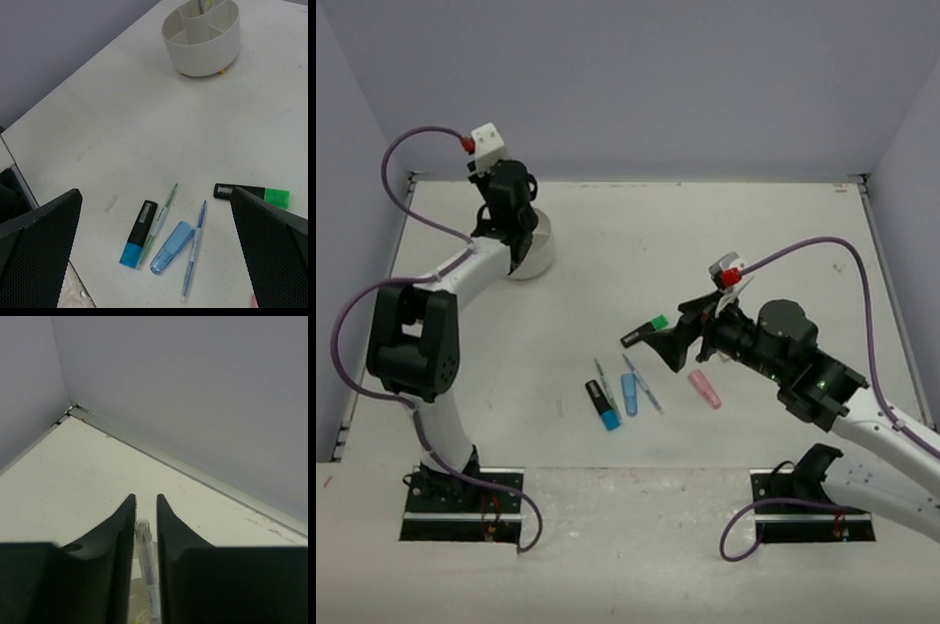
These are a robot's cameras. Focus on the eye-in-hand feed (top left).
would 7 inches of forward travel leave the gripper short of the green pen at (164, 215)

No

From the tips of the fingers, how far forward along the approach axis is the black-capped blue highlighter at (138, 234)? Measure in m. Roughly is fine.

0.08

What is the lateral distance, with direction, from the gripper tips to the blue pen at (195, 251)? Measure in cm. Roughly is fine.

right 5

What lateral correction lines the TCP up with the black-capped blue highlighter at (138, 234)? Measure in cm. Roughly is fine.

left 3

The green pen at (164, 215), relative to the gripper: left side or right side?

right

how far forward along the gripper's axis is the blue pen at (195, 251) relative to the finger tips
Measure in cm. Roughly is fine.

5

